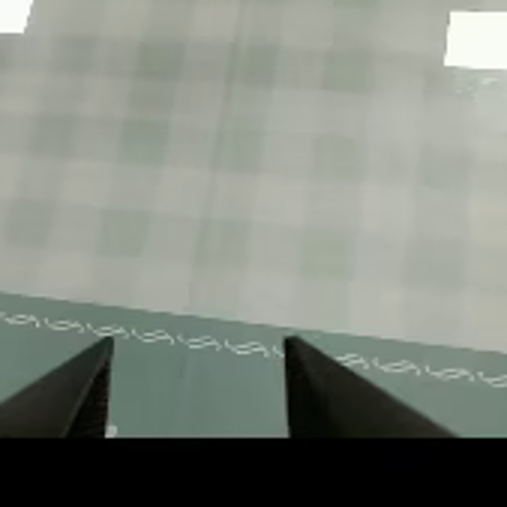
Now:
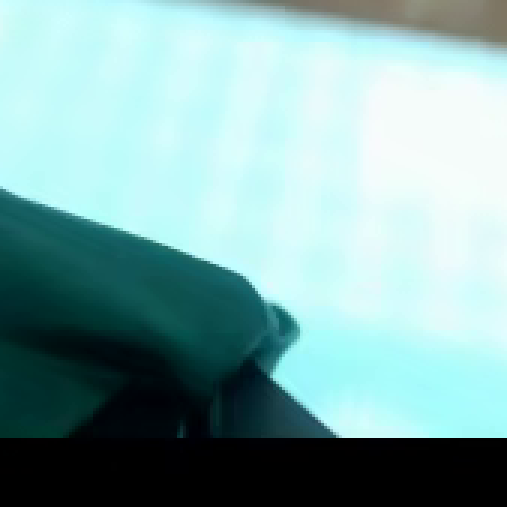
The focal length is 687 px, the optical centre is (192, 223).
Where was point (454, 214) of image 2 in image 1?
out of view
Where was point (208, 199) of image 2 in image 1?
[271, 233]
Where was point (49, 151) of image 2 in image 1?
[62, 191]
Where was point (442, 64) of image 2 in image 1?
out of view
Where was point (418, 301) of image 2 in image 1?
out of view
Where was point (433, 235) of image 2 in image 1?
out of view
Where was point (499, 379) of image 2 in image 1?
out of view
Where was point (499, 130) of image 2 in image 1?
out of view
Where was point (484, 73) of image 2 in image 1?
out of view
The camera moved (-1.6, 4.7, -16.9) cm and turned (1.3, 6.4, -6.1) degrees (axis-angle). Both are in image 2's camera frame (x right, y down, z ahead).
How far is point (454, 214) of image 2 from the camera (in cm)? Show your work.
In image 1: out of view, so can't triangulate
Depth ≈ 69.0 cm
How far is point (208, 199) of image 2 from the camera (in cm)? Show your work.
In image 1: (271, 233)
Lens distortion: small
With the camera's turn undone = (271, 233) rotated by (-1.3, -6.4, 6.1) degrees = (192, 253)
Parallax in y = 253 − 199 = 54 px
Pixels from centre = 253 − 223 = 30 px
Depth = (focal length × move down − pixels from centre × move ahead) ÷ parallax = (687 × 4.7 − 30 × (-16.9)) ÷ 54 = (3228.9 − (-507)) ÷ 54 = 3735.9 ÷ 54 = 69.2 cm
